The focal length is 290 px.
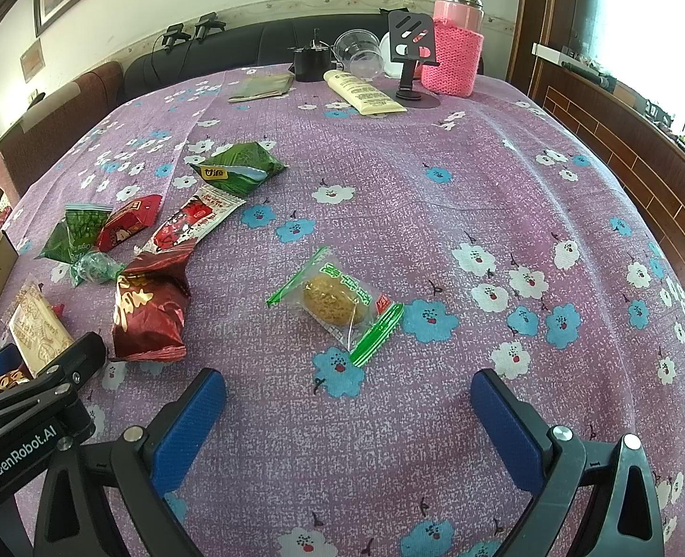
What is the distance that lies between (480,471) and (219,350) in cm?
12.0

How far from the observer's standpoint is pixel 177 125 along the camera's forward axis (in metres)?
0.293

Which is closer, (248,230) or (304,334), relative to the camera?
(304,334)

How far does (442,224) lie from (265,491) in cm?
15.9

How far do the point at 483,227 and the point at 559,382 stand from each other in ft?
0.330

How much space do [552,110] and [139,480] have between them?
53.01 inches

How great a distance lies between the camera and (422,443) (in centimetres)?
9.4

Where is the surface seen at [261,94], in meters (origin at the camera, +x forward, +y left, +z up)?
(0.325, 0.109, 0.248)

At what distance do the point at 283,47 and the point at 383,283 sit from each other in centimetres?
135.7

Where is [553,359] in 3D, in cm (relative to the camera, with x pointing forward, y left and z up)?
(11.0, -10.1, -3.8)

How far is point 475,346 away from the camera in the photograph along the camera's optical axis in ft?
0.384

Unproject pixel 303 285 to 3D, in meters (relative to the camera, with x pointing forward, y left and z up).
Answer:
(0.118, 0.016, -0.003)

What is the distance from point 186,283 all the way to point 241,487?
94mm

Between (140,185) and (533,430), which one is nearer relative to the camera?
(533,430)

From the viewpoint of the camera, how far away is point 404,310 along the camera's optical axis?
0.130 meters

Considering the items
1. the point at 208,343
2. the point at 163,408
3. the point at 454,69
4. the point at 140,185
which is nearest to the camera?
the point at 163,408

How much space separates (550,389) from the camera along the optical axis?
0.331ft

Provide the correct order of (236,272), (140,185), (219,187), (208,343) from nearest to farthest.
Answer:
(208,343) → (236,272) → (219,187) → (140,185)

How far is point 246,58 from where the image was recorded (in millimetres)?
992

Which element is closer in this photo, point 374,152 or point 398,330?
point 398,330

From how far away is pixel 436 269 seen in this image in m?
0.142

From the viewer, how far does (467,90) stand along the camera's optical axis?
0.314 m

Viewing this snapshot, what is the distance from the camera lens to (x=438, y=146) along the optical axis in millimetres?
221
